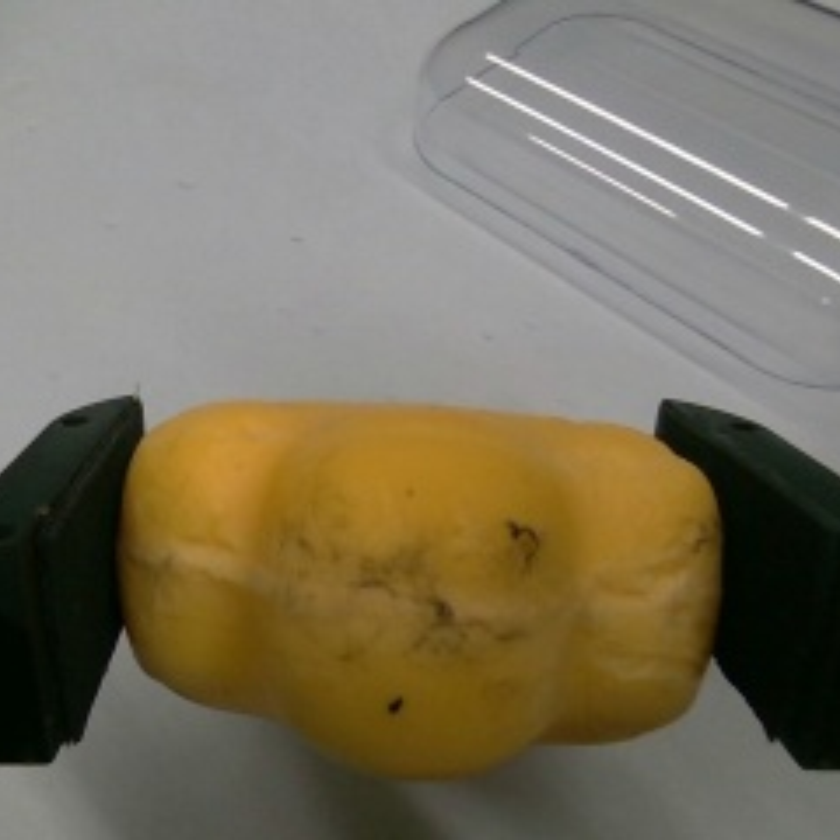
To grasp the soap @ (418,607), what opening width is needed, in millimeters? approx. 32 millimeters
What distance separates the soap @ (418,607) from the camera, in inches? approx. 2.4 inches
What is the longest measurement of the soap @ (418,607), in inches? approx. 2.4 inches
